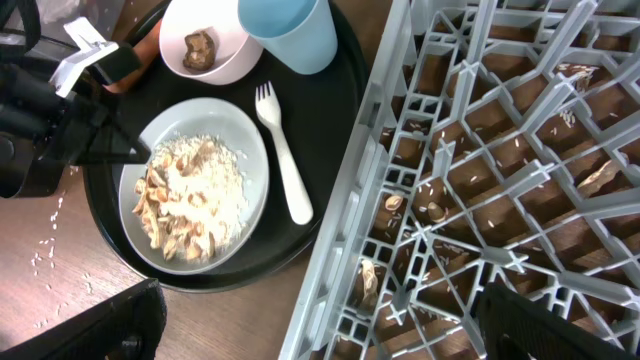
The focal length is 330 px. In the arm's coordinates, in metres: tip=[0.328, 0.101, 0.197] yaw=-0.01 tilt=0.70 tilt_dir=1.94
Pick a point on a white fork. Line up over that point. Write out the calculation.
White fork: pixel (267, 106)
Spot straight below the gripper: (385, 267)
Error right in the image ≈ -0.115 m
Error up in the image ≈ 0.160 m
Image right, in the arm's axes = (cos(yaw), sin(yaw)) = (cos(-0.01), sin(-0.01)) = (1.000, -0.010)
Image up, in the arm's axes = (-sin(yaw), cos(yaw)) = (0.010, 1.000)
Move = error right × image right + error up × image up = -0.115 × (1.000, -0.010) + 0.160 × (0.010, 1.000) = (-0.113, 0.161) m
New position = tip + move = (0.328, 0.101) + (-0.113, 0.161) = (0.215, 0.262) m
Length of the move = √((-0.113)² + 0.161²) = 0.197 m
Lined up before moving (within 0.02 m)? 0.197 ≥ 0.02, so no
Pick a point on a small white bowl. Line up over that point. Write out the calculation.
Small white bowl: pixel (192, 15)
Spot straight below the gripper: (385, 267)
Error right in the image ≈ -0.207 m
Error up in the image ≈ 0.277 m
Image right, in the arm's axes = (cos(yaw), sin(yaw)) = (cos(-0.01), sin(-0.01)) = (1.000, -0.010)
Image up, in the arm's axes = (-sin(yaw), cos(yaw)) = (0.010, 1.000)
Move = error right × image right + error up × image up = -0.207 × (1.000, -0.010) + 0.277 × (0.010, 1.000) = (-0.204, 0.279) m
New position = tip + move = (0.328, 0.101) + (-0.204, 0.279) = (0.124, 0.380) m
Length of the move = √((-0.204)² + 0.279²) = 0.346 m
Lined up before moving (within 0.02 m)? 0.346 ≥ 0.02, so no
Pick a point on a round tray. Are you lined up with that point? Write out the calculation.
Round tray: pixel (321, 96)
Spot straight below the gripper: (385, 267)
Error right in the image ≈ -0.060 m
Error up in the image ≈ 0.167 m
Image right, in the arm's axes = (cos(yaw), sin(yaw)) = (cos(-0.01), sin(-0.01)) = (1.000, -0.010)
Image up, in the arm's axes = (-sin(yaw), cos(yaw)) = (0.010, 1.000)
Move = error right × image right + error up × image up = -0.060 × (1.000, -0.010) + 0.167 × (0.010, 1.000) = (-0.058, 0.168) m
New position = tip + move = (0.328, 0.101) + (-0.058, 0.168) = (0.270, 0.269) m
Length of the move = √((-0.058)² + 0.168²) = 0.178 m
Lined up (within 0.02 m)? 0.178 ≥ 0.02, so no
